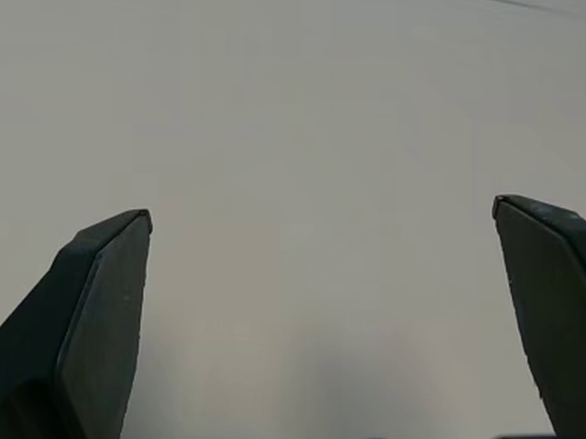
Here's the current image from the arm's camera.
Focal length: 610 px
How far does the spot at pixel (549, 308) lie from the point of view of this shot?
about 10.1 centimetres
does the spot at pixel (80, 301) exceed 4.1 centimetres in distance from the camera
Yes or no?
yes
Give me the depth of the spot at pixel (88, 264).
about 9.7 centimetres
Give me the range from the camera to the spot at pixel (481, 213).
about 27.2 centimetres
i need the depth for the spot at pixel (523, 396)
about 20.9 centimetres
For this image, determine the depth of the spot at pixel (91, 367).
about 9.0 centimetres
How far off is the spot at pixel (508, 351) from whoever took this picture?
about 22.1 centimetres
